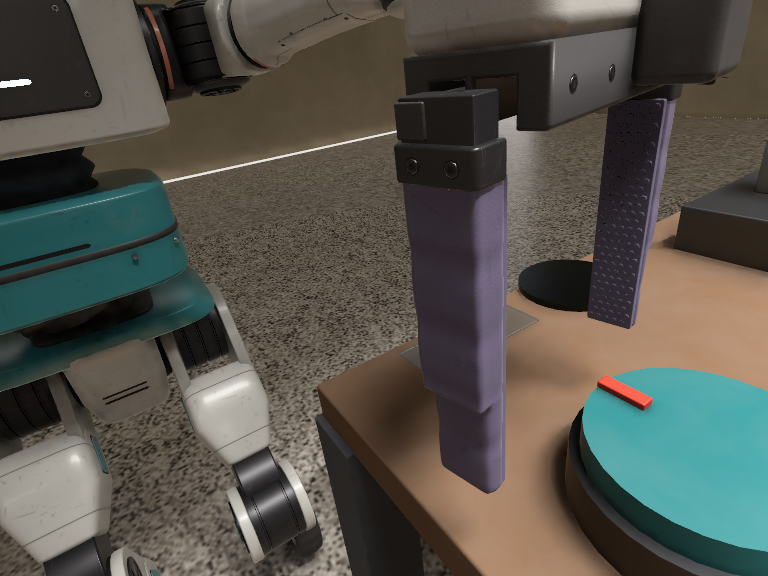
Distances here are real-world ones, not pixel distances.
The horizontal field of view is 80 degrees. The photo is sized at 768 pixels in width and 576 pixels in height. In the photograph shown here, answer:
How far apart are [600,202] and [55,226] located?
506 millimetres

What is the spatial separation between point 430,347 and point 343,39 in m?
6.701

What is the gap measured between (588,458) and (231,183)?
199.48 inches

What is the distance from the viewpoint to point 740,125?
4.582 meters

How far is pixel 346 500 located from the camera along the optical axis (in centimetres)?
34.0

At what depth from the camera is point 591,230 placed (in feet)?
8.568

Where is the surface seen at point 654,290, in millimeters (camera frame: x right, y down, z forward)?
(229, 2, 384)

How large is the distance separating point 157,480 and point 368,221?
2210 mm

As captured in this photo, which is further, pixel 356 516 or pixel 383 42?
pixel 383 42

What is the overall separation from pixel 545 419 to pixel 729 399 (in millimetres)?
90

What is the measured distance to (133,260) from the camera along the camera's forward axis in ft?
1.705

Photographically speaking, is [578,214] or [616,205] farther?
[578,214]

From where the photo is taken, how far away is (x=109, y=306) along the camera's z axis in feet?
2.171

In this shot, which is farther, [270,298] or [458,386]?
[270,298]

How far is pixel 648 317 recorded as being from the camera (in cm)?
35.0

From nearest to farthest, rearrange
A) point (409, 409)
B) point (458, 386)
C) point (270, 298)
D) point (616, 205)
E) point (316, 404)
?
point (458, 386)
point (616, 205)
point (409, 409)
point (316, 404)
point (270, 298)

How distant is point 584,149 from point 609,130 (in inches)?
186.86

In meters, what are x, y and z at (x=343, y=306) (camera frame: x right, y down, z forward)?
(-0.190, 0.087, 2.134)

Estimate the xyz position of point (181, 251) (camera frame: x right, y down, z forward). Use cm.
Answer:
(-25.4, -4.6, 57.1)

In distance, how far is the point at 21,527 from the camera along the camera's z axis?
1.977ft

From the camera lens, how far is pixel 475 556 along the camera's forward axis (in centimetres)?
20.2

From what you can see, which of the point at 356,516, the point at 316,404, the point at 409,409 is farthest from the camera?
the point at 316,404

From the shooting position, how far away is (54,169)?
48.9cm
